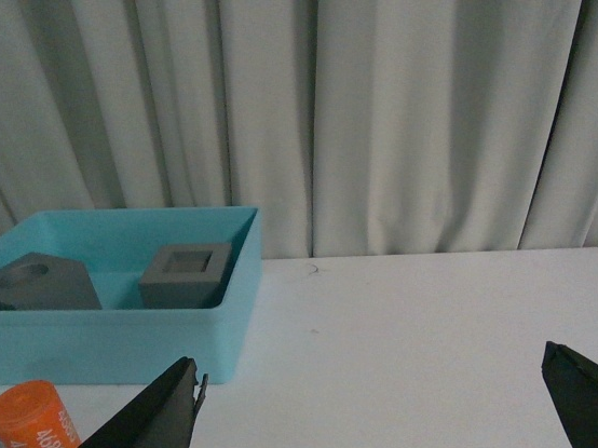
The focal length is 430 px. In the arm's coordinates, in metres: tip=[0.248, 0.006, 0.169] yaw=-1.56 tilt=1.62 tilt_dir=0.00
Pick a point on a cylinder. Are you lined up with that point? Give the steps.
Cylinder: pixel (31, 431)
Going straight down, the gripper lands: below the picture
Error right in the picture ≈ -0.229 m
Error up in the picture ≈ 0.148 m
Picture right, in the arm's axes = (cos(yaw), sin(yaw)) = (cos(-1.56), sin(-1.56)) = (0.011, -1.000)
Picture up, in the arm's axes = (-sin(yaw), cos(yaw)) = (1.000, 0.011)
Move = error right × picture right + error up × picture up = -0.229 × (0.011, -1.000) + 0.148 × (1.000, 0.011) = (0.145, 0.231) m
Goal = tip + move = (0.248, 0.006) + (0.145, 0.231) = (0.393, 0.237) m
Length of the move = √(0.145² + 0.231²) = 0.273 m
Lined up (within 0.02 m)? 0.273 ≥ 0.02, so no
